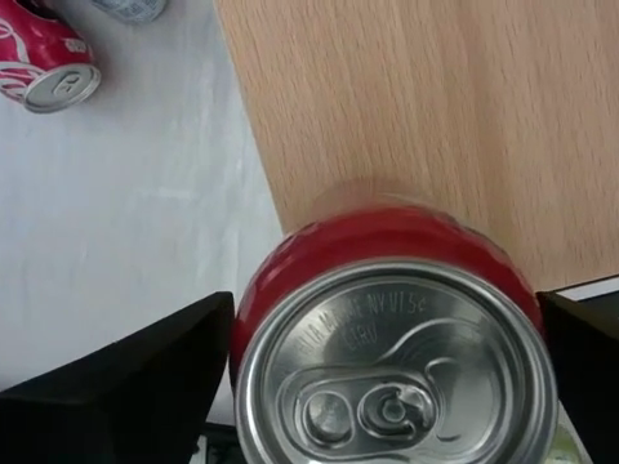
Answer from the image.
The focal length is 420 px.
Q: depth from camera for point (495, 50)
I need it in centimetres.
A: Looks like 16.8 cm.
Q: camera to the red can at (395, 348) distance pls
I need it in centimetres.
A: Its depth is about 7.3 cm.
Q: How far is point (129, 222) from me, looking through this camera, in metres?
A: Roughly 0.355 m.
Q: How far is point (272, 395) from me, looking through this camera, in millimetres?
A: Roughly 76 mm from the viewpoint.
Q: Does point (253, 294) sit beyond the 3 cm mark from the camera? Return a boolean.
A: true
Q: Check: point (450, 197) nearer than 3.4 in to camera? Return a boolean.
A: false
